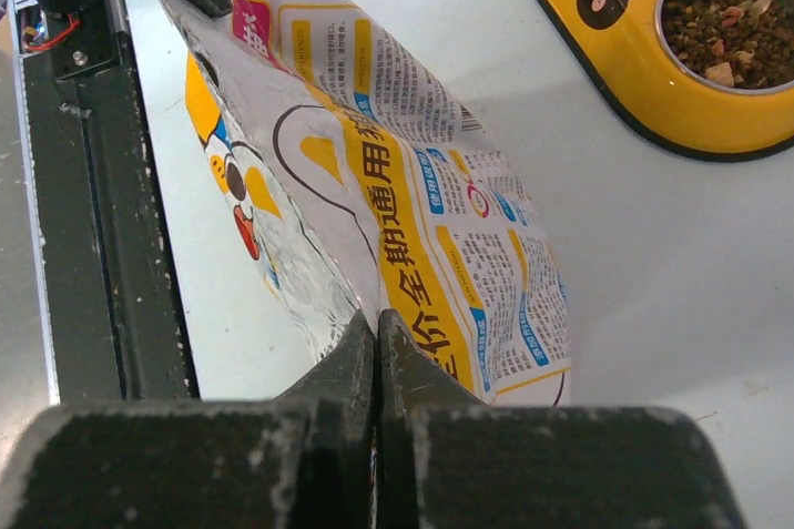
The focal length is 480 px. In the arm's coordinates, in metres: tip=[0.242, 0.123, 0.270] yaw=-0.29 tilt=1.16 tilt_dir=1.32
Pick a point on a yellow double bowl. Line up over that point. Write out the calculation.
Yellow double bowl: pixel (710, 121)
Going straight down, the gripper lands at: (410, 367)
Error right in the image ≈ 0.257 m
Error up in the image ≈ 0.197 m
Image right, in the arm's axes = (cos(yaw), sin(yaw)) = (cos(-0.29), sin(-0.29)) = (0.958, -0.286)
Image up, in the arm's axes = (-sin(yaw), cos(yaw)) = (0.286, 0.958)
Move = error right × image right + error up × image up = 0.257 × (0.958, -0.286) + 0.197 × (0.286, 0.958) = (0.303, 0.115) m
Target = tip + move = (0.242, 0.123) + (0.303, 0.115) = (0.545, 0.238) m
Length of the move = √(0.303² + 0.115²) = 0.324 m
Lined up already (within 0.02 m)? 0.324 ≥ 0.02, so no
